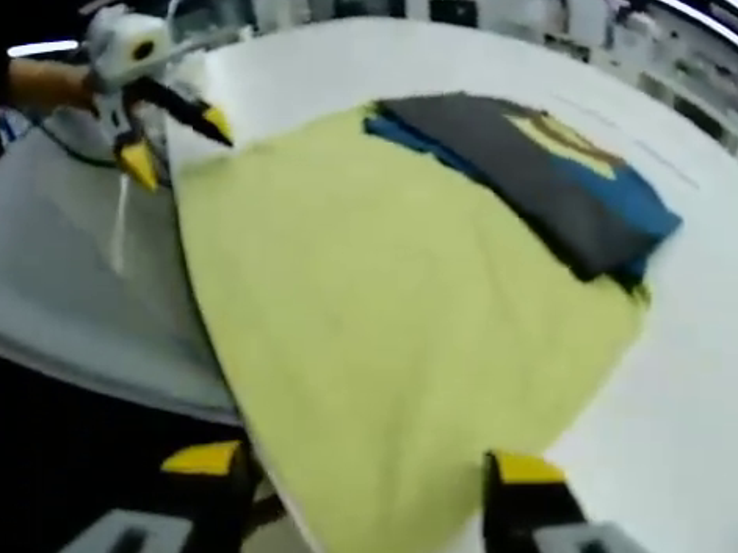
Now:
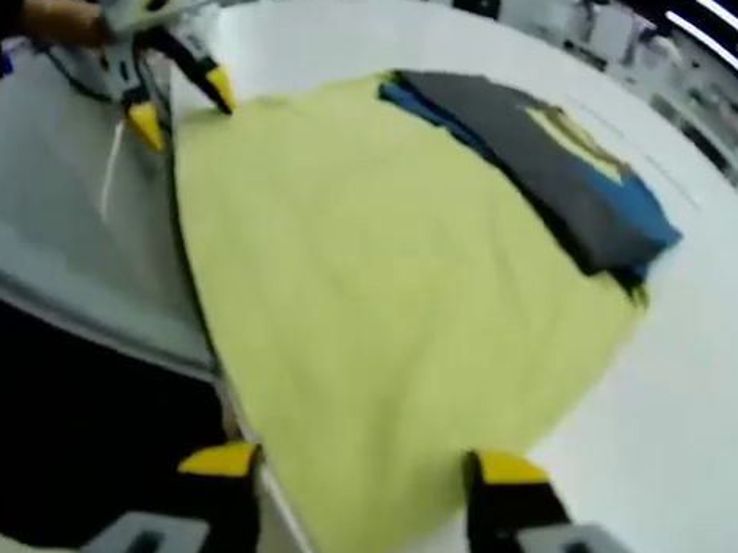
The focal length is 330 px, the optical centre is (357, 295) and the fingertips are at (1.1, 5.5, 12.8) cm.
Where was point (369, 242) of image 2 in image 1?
[365, 279]
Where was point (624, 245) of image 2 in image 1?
[620, 244]
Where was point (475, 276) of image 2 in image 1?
[470, 299]
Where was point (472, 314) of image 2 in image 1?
[470, 335]
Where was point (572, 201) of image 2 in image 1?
[564, 208]
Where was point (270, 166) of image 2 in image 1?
[268, 213]
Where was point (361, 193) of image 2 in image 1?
[354, 232]
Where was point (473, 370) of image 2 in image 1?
[475, 386]
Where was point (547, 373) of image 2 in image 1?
[551, 382]
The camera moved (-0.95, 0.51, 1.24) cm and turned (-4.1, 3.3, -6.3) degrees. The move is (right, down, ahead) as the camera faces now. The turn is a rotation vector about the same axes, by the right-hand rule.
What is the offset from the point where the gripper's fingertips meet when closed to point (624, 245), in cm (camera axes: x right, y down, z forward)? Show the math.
Match in image 1: (620, 244)
Lens distortion: too large to triangulate
Estimated depth ≈ 17.6 cm
Right of the camera ≈ 19.0 cm
Down from the camera ≈ -3.6 cm
From the fingertips = (right, down, depth) - fingertips = (19.0, -3.6, 17.6) - (1.1, 5.5, 12.8) = (17.9, -9.1, 4.8) cm
Between the fingers? no
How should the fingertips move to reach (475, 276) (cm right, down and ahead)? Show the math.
Match in image 1: (470, 299)
Lens distortion: small
With the camera's turn undone = (470, 299) rotated by (4.1, -3.3, 6.3) degrees = (449, 287)
Parallax in x = 449 - 475 = -26 px
Pixels from centre = 449 - 357 = 92 px
Depth = (focal length × move right - pixels from centre × move ahead) / parallax = (330 × (-0.95) - 92 × 1.24) / (-26) = (-313.5 - 114.08) / (-26) = -427.58 / (-26) = 16.4 cm
Right of the camera ≈ 6.2 cm
Down from the camera ≈ -1.0 cm
From the fingertips = (right, down, depth) - fingertips = (6.2, -1.0, 16.4) - (1.1, 5.5, 12.8) = (5.1, -6.5, 3.6) cm
Between the fingers? no
